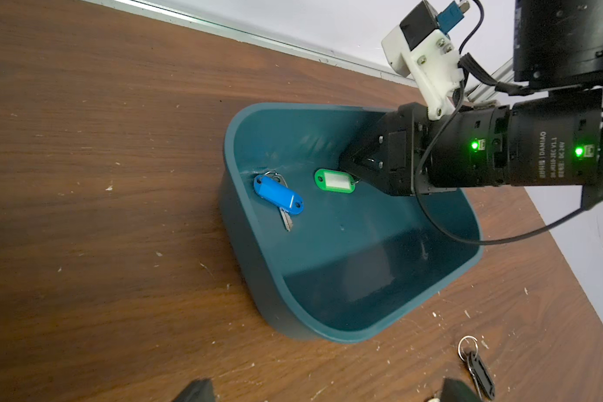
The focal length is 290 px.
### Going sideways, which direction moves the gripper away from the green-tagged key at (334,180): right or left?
Left

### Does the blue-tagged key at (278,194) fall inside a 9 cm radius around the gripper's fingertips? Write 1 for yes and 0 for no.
0

